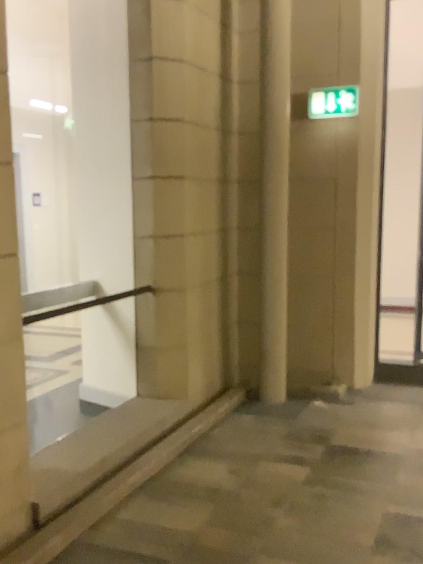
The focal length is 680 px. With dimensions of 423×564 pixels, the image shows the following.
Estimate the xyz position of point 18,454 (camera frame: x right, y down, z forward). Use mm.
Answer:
(-957, 857, 3324)

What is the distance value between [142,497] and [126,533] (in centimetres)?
38

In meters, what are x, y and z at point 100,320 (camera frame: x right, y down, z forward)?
(-0.79, 0.28, 4.81)

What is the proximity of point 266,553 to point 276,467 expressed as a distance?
3.12 ft

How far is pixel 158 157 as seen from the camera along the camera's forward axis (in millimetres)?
4774

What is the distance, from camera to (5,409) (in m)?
3.08

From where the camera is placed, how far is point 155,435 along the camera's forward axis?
432 cm

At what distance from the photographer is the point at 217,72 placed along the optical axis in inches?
199

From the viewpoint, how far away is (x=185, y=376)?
494cm

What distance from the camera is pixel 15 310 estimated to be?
3.24 m

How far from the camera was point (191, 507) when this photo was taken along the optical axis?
11.1 feet

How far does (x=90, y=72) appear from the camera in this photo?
4954mm

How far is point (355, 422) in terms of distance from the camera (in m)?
4.69

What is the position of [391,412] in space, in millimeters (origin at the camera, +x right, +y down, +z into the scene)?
(1272, 926, 4897)
